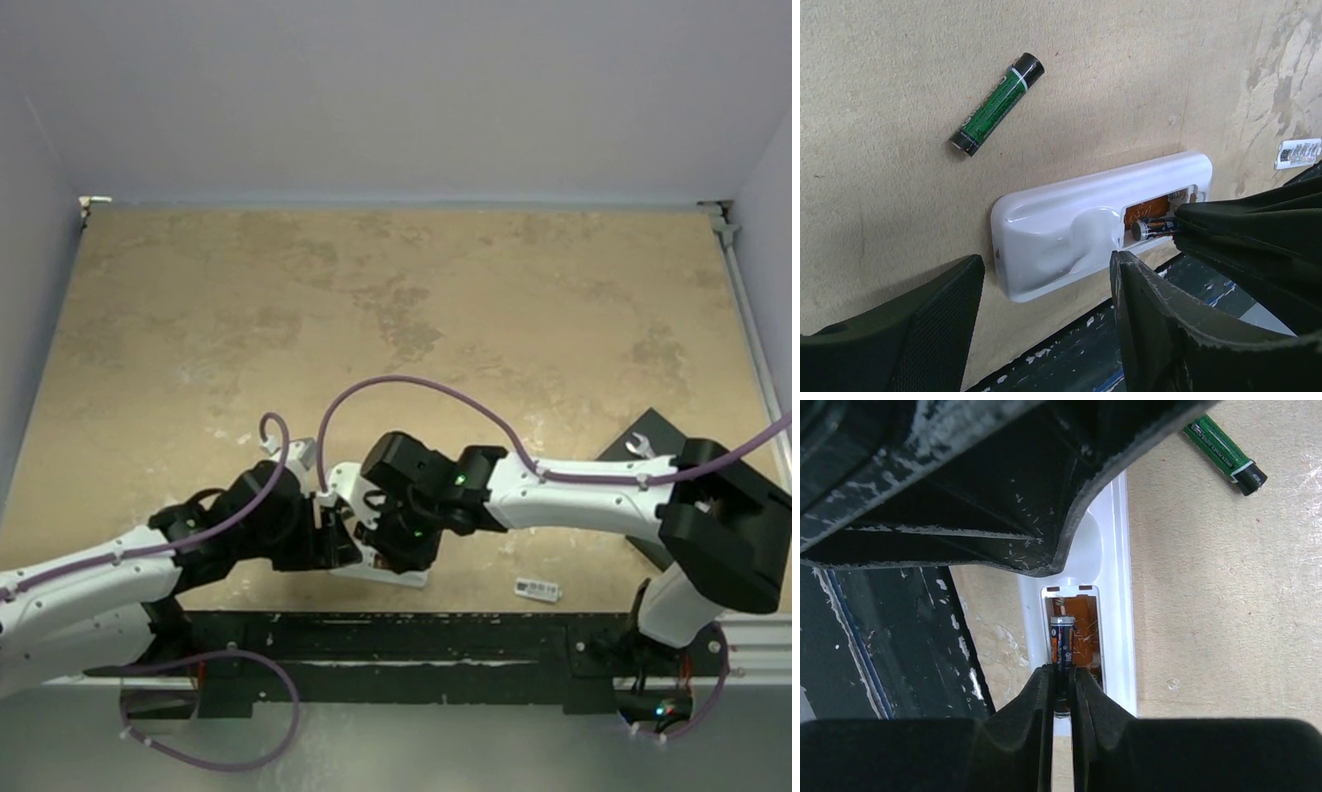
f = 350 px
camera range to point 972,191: 0.139 m
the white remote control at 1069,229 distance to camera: 0.148 m
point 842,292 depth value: 0.123 m
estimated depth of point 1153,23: 0.164 m
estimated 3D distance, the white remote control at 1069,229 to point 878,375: 0.095 m
